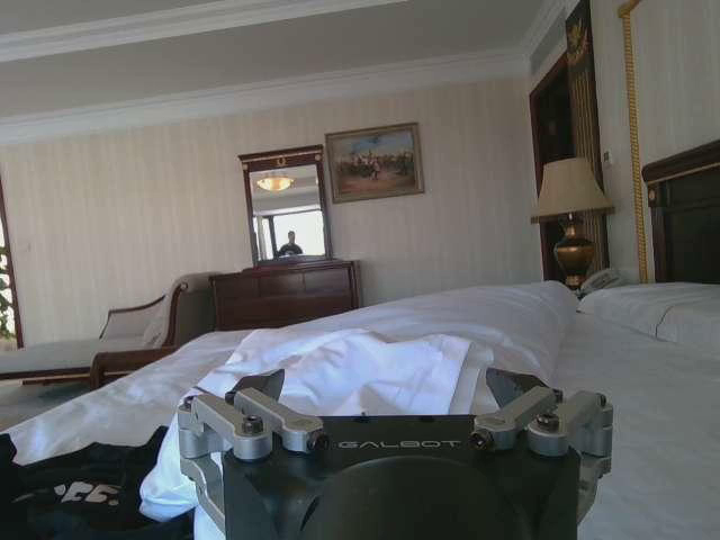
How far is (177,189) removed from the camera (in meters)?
3.947

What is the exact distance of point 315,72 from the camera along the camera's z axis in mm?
3707

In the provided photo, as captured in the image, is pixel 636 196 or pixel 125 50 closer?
pixel 636 196

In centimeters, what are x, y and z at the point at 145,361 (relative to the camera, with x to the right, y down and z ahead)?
(-98.1, 39.0, 201.4)

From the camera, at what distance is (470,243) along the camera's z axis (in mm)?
3761

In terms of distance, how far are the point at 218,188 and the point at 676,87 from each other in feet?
10.872

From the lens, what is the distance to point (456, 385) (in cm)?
50.6

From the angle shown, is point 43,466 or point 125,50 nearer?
point 43,466

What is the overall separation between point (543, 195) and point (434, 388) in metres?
2.243

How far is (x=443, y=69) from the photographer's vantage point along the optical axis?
369.6 cm

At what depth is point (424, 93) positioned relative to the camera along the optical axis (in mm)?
3722

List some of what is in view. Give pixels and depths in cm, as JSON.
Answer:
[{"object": "shirt", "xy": [68, 489], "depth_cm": 61.7}]

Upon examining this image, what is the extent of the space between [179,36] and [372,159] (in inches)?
65.86

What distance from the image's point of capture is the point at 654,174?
6.223 ft

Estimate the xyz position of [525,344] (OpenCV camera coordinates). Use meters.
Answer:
(0.328, 0.137, 0.880)

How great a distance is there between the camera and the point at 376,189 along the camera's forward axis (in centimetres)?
379.8

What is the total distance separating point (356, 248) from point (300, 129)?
3.698ft

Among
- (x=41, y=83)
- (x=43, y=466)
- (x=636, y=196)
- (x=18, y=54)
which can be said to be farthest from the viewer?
(x=41, y=83)
